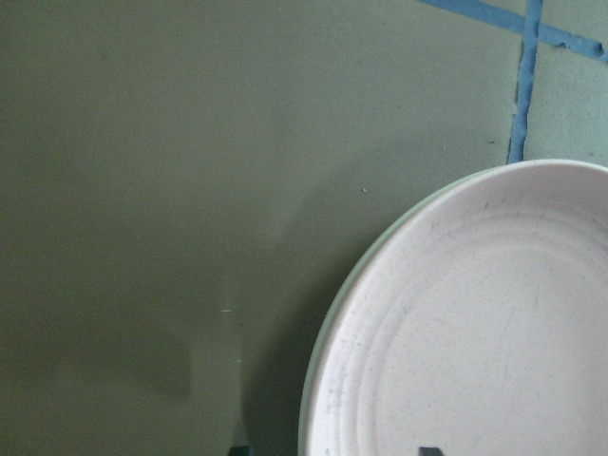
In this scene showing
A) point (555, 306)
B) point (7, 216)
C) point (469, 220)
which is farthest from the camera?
point (555, 306)

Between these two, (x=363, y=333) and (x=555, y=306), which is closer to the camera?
(x=363, y=333)

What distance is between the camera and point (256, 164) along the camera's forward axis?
190 mm

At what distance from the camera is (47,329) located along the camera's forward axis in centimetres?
17.0

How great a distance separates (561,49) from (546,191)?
0.297ft

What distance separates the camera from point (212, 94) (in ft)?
0.613

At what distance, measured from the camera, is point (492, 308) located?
0.696 ft

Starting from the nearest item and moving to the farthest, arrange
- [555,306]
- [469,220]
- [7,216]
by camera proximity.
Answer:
1. [7,216]
2. [469,220]
3. [555,306]

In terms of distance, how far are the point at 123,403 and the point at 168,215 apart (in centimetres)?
7.7

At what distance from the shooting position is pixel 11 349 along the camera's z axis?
0.167 metres

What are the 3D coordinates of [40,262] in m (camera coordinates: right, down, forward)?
(-0.102, 0.012, 0.170)

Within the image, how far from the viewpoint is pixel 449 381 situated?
0.673 feet

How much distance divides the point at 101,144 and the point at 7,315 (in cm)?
7.4

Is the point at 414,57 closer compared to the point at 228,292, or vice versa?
the point at 228,292

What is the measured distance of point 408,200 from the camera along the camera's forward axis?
0.688 ft

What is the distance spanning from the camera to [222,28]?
188mm

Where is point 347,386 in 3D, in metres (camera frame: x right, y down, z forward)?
(0.018, 0.065, 0.185)

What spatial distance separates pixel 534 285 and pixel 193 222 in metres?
0.167

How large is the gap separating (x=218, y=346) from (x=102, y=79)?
0.388ft

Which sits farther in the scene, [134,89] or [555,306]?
[555,306]

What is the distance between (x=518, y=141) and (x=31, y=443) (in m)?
0.256

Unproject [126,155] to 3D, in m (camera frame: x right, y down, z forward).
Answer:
(-0.071, -0.030, 0.178)

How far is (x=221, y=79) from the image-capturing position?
0.188 metres
